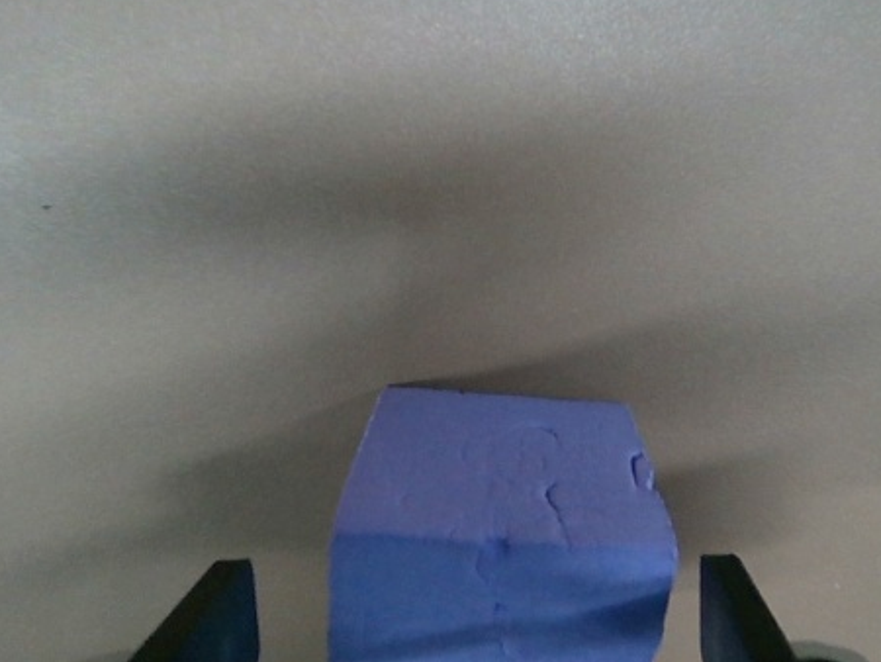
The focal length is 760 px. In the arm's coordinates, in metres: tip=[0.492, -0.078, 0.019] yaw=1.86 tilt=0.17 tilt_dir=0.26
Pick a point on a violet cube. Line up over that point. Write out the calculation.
Violet cube: pixel (504, 594)
Going straight down, the gripper lands at: (479, 566)
Gap right in the image ≈ 0.006 m
Gap up in the image ≈ 0.016 m (as if seen from straight overhead; perspective puts the point's pixel below the landing spot)
Image right, in the arm's axes = (cos(yaw), sin(yaw)) = (cos(1.86), sin(1.86)) = (-0.285, 0.958)
Image up, in the arm's axes = (-sin(yaw), cos(yaw)) = (-0.958, -0.285)
Move = gap right × image right + gap up × image up = 0.006 × (-0.285, 0.958) + 0.016 × (-0.958, -0.285) = (-0.017, 0.001) m
Goal = tip + move = (0.492, -0.078) + (-0.017, 0.001) = (0.475, -0.077) m
Length of the move = √((-0.017)² + 0.001²) = 0.017 m
Lined up to begin with (within 0.02 m)? 0.017 < 0.02, so yes
